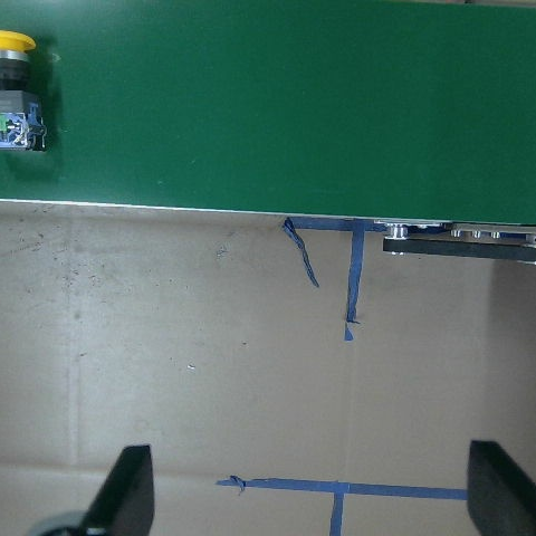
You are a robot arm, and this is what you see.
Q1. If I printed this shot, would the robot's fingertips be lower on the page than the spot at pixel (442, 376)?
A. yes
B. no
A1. A.

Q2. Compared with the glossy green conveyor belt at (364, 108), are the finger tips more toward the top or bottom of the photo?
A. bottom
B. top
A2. A.

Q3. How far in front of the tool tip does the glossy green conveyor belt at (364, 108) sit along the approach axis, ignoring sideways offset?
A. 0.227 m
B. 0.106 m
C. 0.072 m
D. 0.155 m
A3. A.

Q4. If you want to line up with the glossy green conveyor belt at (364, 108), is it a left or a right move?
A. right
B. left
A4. A.

